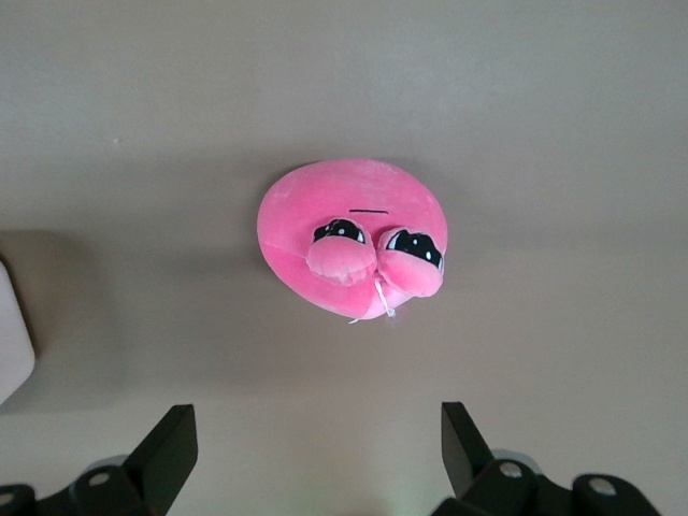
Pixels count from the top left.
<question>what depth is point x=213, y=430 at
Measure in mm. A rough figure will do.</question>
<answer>Estimated at 580mm.</answer>
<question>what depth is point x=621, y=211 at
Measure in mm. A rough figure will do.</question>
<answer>Estimated at 475mm.</answer>
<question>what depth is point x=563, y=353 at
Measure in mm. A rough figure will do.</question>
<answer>Estimated at 539mm.</answer>
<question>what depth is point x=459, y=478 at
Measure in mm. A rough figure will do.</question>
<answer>Estimated at 126mm.</answer>
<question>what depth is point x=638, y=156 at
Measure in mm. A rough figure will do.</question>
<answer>Estimated at 455mm.</answer>
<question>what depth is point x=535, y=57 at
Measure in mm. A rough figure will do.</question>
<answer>Estimated at 421mm.</answer>
